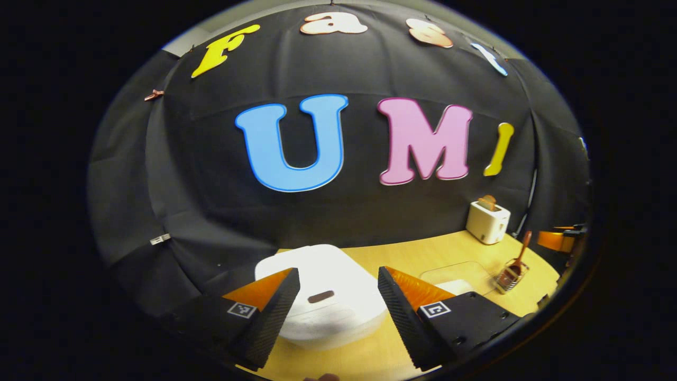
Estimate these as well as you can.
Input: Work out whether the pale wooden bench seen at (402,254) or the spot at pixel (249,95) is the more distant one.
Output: pale wooden bench seen at (402,254)
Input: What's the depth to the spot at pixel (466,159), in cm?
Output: 47.0
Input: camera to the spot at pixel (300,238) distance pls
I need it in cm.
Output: 63.2
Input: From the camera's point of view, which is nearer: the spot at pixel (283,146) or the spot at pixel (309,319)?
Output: spot at pixel (309,319)
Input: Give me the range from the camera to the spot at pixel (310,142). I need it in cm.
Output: 44.5
